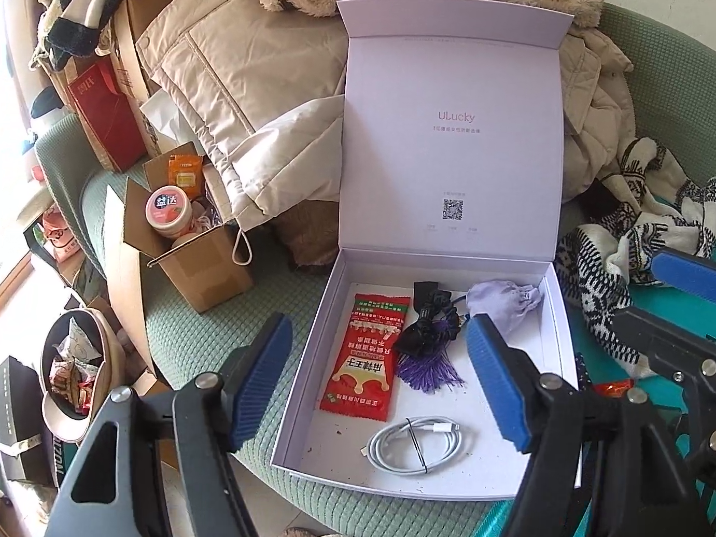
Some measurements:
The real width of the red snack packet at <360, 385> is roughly 5.3cm.
